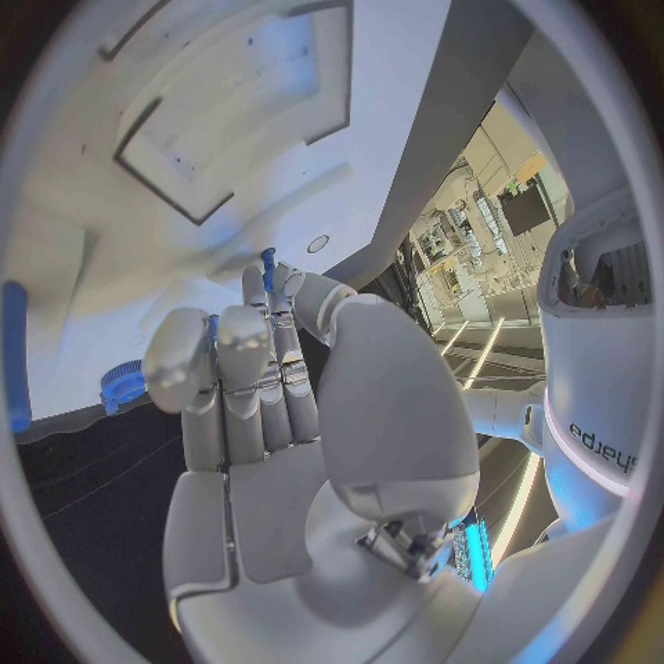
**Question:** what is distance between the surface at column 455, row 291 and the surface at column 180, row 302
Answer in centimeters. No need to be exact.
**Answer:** 384 cm

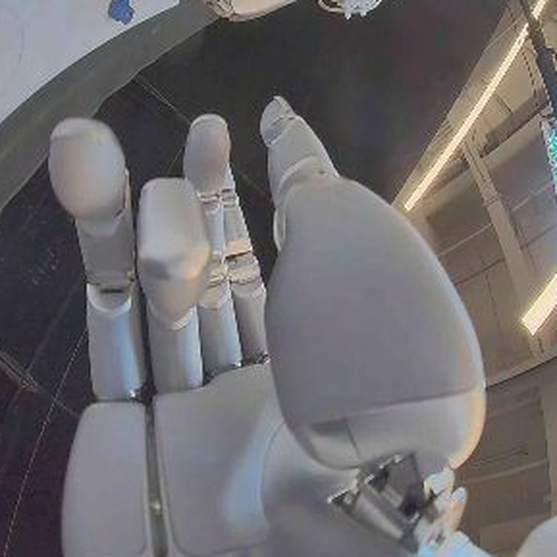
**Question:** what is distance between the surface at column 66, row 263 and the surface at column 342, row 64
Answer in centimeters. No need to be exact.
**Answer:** 106 cm

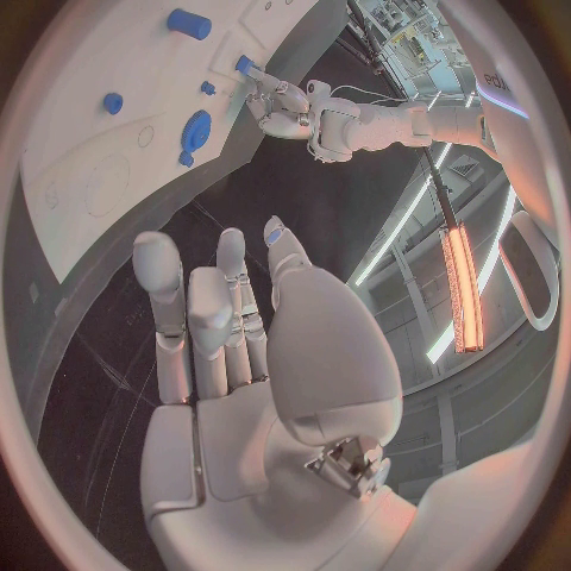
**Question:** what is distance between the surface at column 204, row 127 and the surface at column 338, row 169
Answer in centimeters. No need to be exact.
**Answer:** 89 cm

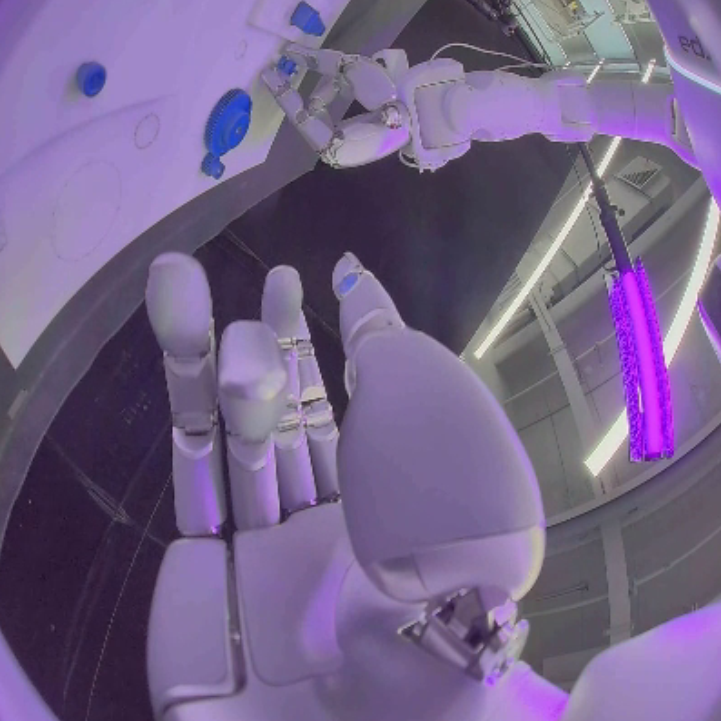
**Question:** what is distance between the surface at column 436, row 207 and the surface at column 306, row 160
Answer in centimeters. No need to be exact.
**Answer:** 55 cm

